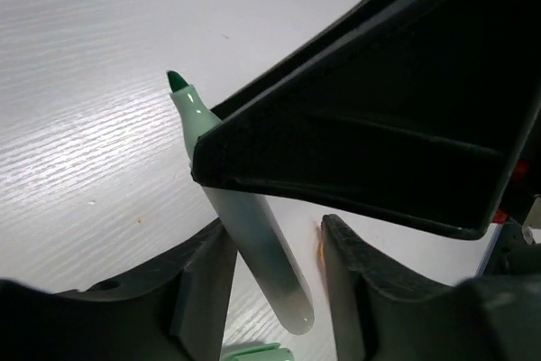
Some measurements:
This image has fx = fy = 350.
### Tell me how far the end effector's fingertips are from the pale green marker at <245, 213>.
4 centimeters in a straight line.

